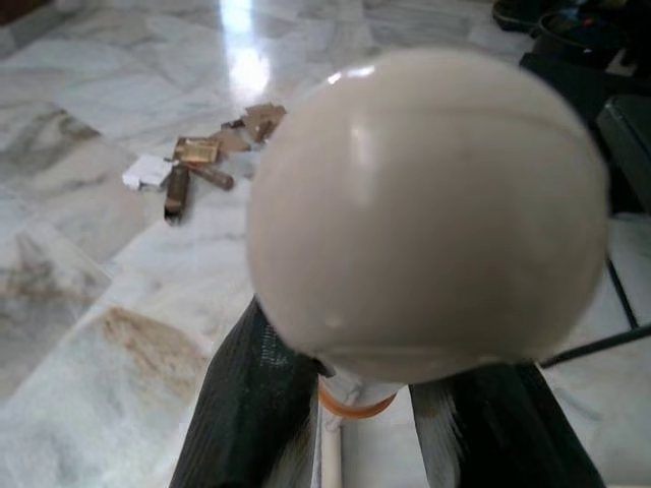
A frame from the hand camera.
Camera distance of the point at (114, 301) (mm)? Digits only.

912

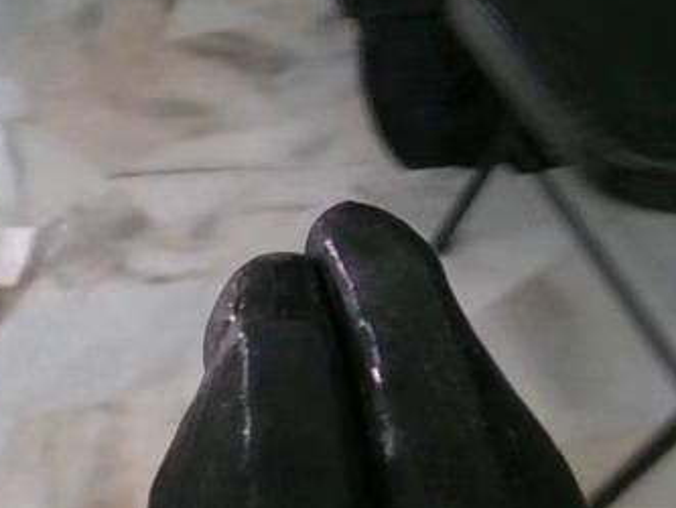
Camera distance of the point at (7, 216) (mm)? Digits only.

1292

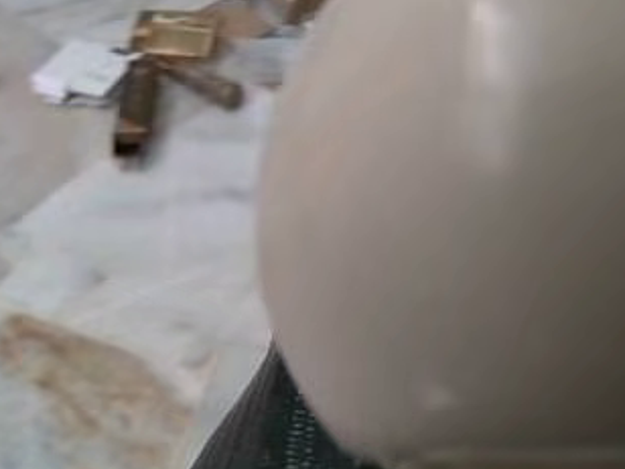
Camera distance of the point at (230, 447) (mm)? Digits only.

74

